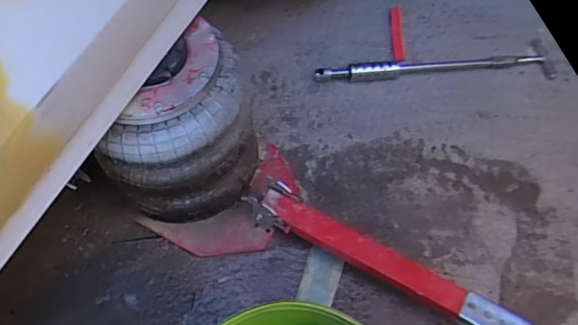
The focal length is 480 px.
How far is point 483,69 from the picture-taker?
0.867 meters

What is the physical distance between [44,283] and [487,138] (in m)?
0.749

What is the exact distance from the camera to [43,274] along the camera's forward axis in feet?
2.458

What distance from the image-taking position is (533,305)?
2.479 ft

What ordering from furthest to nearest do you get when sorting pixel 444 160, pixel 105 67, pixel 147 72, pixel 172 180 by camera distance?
pixel 444 160, pixel 172 180, pixel 147 72, pixel 105 67

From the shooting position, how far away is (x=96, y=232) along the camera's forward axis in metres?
0.782

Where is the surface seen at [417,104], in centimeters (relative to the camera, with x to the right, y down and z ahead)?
(22.7, -10.2, 85.2)

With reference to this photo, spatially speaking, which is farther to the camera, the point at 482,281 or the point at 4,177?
the point at 482,281

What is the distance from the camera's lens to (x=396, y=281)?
0.717 m

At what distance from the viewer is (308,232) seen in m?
0.723

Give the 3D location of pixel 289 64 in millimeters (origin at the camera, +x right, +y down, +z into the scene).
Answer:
(1, -188, 928)

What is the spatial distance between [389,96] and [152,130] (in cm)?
46.3

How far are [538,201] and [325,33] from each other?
0.491m

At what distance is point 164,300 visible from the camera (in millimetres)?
732

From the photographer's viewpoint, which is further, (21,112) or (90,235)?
(90,235)

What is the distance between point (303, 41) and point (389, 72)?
19.1cm

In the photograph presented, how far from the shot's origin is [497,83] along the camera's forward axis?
0.859 meters

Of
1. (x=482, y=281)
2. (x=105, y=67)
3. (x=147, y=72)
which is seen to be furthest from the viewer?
(x=482, y=281)

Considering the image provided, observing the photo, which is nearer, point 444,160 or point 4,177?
point 4,177

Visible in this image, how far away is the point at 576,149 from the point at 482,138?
138mm

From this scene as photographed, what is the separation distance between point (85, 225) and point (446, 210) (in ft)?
1.911

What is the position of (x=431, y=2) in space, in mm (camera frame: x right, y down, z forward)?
(285, -318, 964)

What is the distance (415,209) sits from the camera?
2.557 ft
